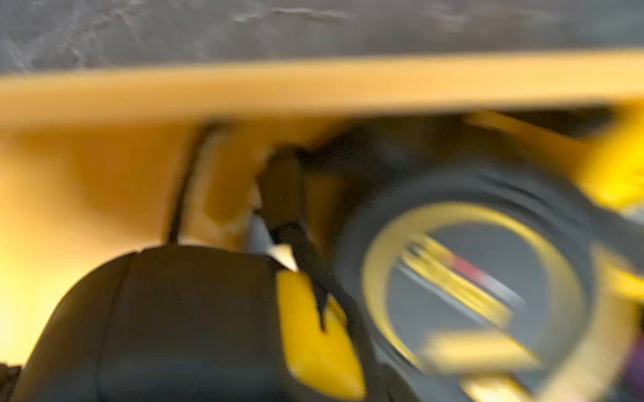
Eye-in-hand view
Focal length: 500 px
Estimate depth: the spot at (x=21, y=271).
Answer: 124 mm
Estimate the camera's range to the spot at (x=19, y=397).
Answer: 61 mm
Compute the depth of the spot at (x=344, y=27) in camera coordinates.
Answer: 135 mm
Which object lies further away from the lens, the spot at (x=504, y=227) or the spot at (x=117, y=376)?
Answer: the spot at (x=504, y=227)
